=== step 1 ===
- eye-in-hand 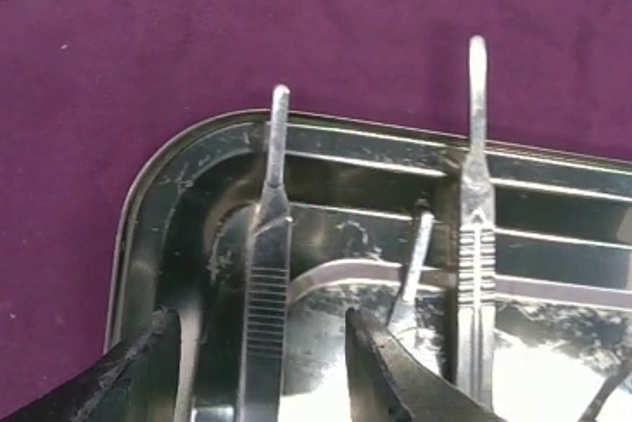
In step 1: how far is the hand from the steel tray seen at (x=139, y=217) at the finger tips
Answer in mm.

40

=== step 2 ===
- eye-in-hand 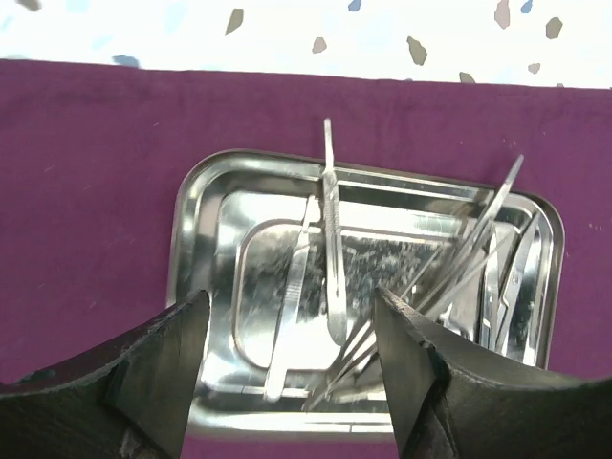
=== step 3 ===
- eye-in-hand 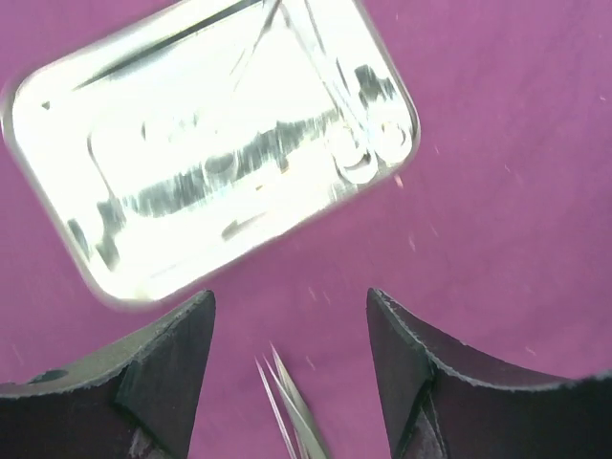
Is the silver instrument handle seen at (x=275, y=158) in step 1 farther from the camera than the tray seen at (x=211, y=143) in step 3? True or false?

False.

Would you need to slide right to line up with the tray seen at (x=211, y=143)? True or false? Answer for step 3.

False.

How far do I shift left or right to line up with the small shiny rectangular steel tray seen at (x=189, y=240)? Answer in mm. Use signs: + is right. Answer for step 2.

-61

